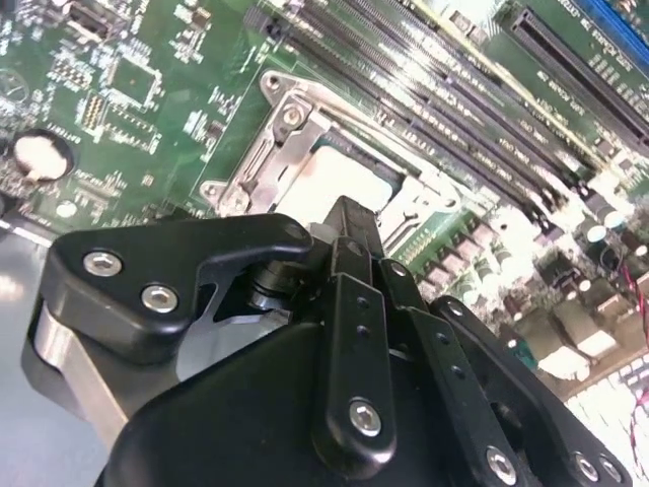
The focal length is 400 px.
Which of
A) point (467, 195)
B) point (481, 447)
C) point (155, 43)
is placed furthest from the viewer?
point (467, 195)

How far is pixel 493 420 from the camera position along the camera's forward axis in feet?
0.244

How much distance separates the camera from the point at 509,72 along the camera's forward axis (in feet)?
0.507

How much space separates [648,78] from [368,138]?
0.112 m

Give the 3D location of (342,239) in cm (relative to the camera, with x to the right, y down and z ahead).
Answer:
(0.6, 0.0, 12.5)

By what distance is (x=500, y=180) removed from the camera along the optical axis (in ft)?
0.584

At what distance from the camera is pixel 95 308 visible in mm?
65

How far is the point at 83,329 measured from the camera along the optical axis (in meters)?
0.068

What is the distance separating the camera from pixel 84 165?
177 millimetres

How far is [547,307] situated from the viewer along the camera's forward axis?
22.6 centimetres

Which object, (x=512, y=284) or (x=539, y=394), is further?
(x=512, y=284)

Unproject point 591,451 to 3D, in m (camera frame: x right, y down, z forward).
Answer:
(0.055, 0.043, 0.081)

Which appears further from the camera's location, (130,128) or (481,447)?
(130,128)

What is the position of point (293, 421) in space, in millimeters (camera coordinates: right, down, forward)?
(-5, 29, 64)

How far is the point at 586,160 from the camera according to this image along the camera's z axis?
0.564ft

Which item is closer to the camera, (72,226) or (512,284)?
(72,226)

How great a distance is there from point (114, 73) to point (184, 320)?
0.129 metres

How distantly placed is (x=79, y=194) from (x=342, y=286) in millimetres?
152

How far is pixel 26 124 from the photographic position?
0.545 feet

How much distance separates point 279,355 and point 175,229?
3.7 cm

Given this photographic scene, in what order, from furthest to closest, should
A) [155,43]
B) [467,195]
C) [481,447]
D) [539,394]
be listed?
[467,195] > [155,43] > [539,394] > [481,447]

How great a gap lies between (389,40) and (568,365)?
7.35 inches

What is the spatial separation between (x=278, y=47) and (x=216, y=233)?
0.090 m
